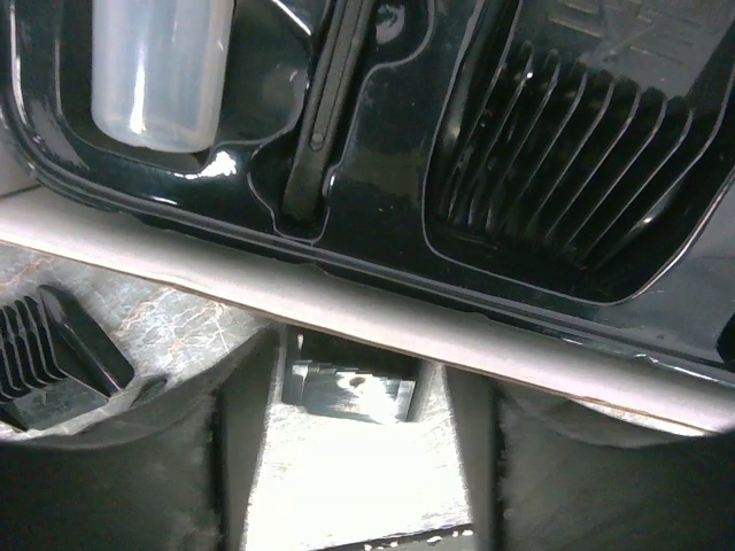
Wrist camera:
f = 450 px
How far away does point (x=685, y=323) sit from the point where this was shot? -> about 3.5 inches
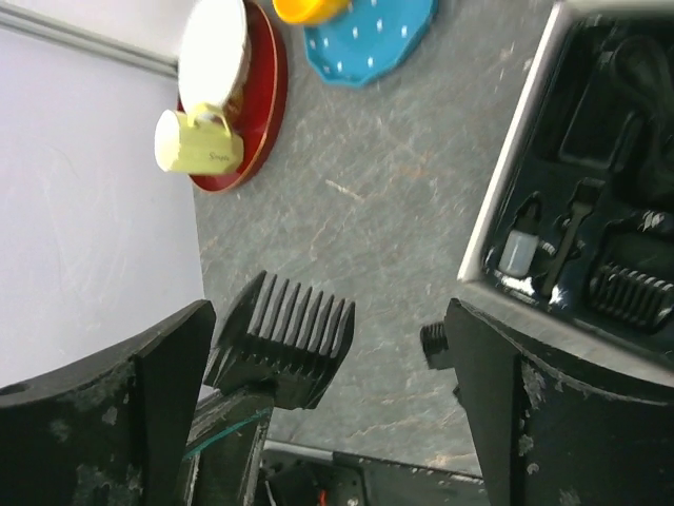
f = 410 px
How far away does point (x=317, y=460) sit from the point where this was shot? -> about 20.7 inches
